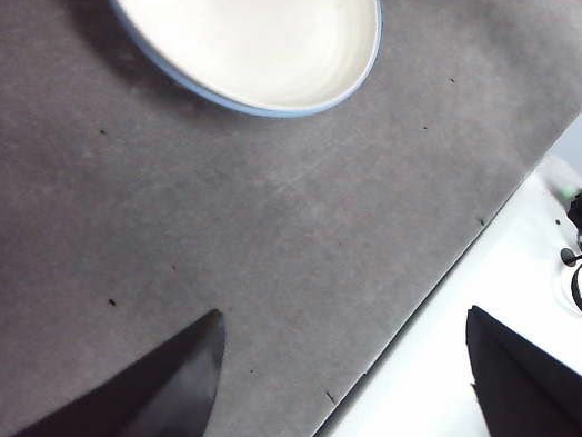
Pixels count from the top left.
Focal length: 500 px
In the wrist camera's image, what's the vertical gap between the white plate at pixel (239,16) and the gripper's pointing direction, in centimeters? -> Aligning the fingers with the white plate at pixel (239,16), as seen in the wrist camera, takes a vertical move of 6.7 centimeters up.
How far away along the pointing direction is the white plate at pixel (239,16) from the gripper fingertips, in centimeters? -> The remaining forward travel before the fingers are even with the white plate at pixel (239,16) is 36.1 centimeters.
does the gripper need to shift left to line up with the white plate at pixel (239,16)
Write 1 for yes and 0 for no. -> 1
